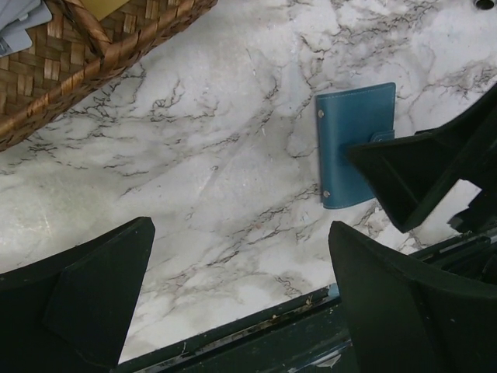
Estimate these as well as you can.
Horizontal move in the image needed to bring the brown woven tray seen at (x=78, y=52) to the blue card holder seen at (x=354, y=116): right.
Along the image's vertical axis, the blue card holder seen at (x=354, y=116) is displaced from the brown woven tray seen at (x=78, y=52) in this direction: down.
